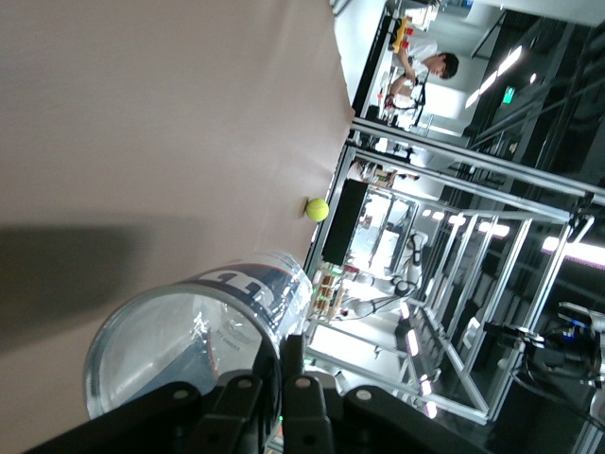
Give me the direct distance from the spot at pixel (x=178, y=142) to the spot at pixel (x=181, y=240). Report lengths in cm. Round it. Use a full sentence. A string stretched from the spot at pixel (x=178, y=142) to the spot at pixel (x=181, y=240) would measure 11 cm.
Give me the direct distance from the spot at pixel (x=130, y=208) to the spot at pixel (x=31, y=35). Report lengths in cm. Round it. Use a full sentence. From the spot at pixel (x=130, y=208) to the spot at pixel (x=31, y=35) it is 14 cm.
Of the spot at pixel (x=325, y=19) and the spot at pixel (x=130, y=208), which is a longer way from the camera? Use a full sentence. Ranking the spot at pixel (x=325, y=19) and the spot at pixel (x=130, y=208) by depth, the farther comes out as the spot at pixel (x=325, y=19).
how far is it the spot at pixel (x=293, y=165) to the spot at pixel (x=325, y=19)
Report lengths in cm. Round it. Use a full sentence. The 3D distance between the spot at pixel (x=293, y=165) and the spot at pixel (x=325, y=19) comes to 27 cm.
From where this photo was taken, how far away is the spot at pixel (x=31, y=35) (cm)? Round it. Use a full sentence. Measured from the camera, the spot at pixel (x=31, y=35) is 17 cm away.
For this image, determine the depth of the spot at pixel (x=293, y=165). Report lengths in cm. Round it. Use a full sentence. The camera is separated from the spot at pixel (x=293, y=165) by 76 cm.
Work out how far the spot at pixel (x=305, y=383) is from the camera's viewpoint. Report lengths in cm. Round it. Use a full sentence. The z-distance from the camera to the spot at pixel (x=305, y=383) is 12 cm.
